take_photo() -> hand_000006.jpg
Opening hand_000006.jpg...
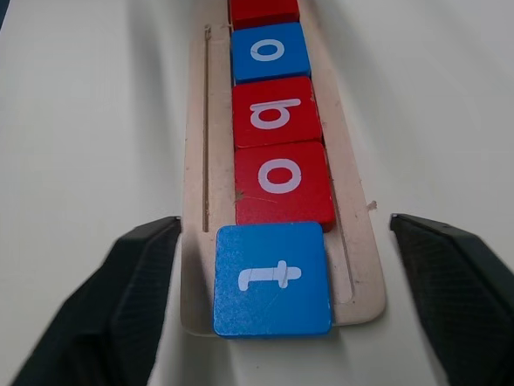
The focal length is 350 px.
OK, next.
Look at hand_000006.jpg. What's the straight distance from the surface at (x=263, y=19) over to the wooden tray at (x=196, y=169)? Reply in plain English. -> approx 74 mm
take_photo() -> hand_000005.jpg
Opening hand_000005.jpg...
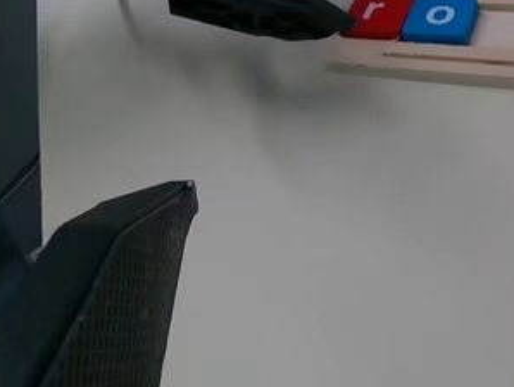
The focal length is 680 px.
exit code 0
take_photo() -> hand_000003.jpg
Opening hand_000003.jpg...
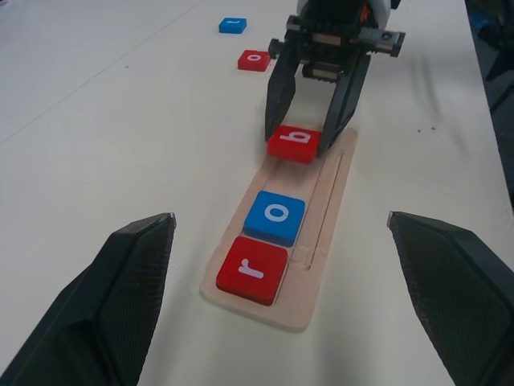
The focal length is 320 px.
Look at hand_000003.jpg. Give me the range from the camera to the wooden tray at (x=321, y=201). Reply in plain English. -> That's 205 mm.
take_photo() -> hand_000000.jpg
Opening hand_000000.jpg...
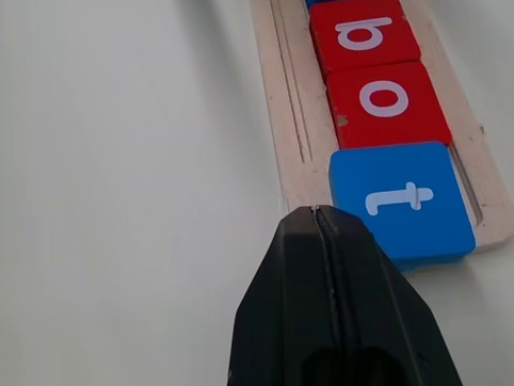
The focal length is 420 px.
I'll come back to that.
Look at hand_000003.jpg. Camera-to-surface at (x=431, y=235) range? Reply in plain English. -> 81 mm.
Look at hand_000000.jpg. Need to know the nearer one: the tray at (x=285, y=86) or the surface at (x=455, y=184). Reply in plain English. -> I'd say the surface at (x=455, y=184).
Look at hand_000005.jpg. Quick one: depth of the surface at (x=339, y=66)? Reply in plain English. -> 313 mm, roughly.
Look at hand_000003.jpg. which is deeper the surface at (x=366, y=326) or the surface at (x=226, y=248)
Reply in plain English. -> the surface at (x=226, y=248)
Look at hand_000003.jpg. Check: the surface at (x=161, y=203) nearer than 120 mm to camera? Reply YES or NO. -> NO.
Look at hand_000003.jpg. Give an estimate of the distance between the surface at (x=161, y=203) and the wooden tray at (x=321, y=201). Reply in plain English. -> Looks like 107 mm.
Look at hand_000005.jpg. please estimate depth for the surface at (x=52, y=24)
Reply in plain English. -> 427 mm from the camera.
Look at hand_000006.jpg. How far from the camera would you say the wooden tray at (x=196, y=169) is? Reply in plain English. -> 128 mm from the camera.
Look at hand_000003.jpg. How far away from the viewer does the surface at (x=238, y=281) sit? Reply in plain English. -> 164 mm from the camera.
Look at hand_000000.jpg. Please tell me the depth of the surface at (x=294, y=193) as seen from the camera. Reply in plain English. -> Roughly 124 mm from the viewpoint.
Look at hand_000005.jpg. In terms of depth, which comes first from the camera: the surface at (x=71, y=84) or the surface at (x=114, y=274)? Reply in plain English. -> The surface at (x=114, y=274) is the nearer one.
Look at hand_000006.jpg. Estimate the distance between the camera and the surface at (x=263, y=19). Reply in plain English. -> It's 150 mm away.
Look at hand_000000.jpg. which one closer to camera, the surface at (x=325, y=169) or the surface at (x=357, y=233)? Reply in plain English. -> Pretty sure it's the surface at (x=357, y=233).
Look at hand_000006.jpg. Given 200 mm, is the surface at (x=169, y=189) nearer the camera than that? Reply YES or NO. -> YES.
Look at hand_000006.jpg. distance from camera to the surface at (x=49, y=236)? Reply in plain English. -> It's 129 mm away.
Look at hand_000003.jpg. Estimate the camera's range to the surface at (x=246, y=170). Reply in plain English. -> Estimated at 228 mm.
